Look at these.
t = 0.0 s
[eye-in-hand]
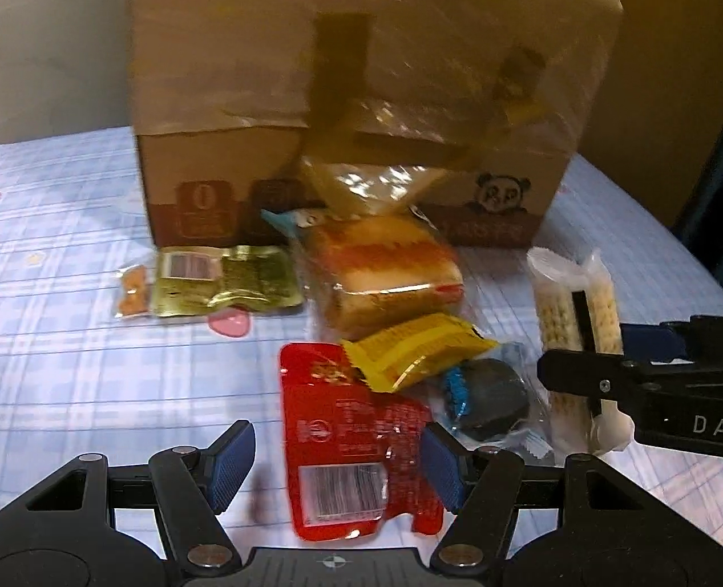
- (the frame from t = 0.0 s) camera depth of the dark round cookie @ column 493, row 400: 19 cm
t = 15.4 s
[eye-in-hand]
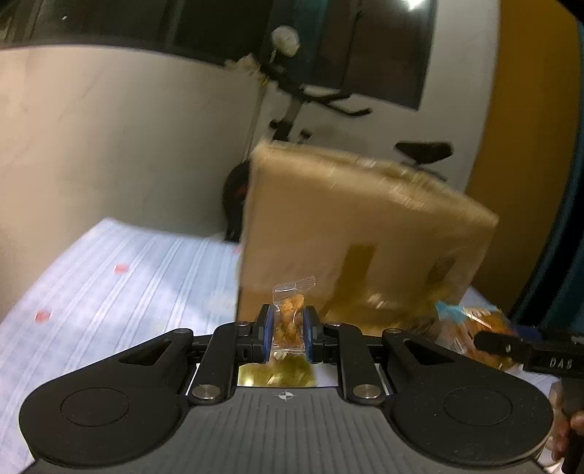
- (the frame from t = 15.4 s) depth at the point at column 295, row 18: 137 cm
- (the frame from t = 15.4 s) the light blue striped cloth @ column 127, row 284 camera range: 37 cm
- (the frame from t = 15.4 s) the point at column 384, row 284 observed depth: 29 cm
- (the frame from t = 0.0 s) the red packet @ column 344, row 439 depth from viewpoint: 16 cm
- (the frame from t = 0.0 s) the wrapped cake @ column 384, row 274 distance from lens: 21 cm
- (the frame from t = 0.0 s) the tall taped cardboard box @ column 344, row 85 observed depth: 21 cm
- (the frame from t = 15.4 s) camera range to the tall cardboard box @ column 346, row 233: 26 cm
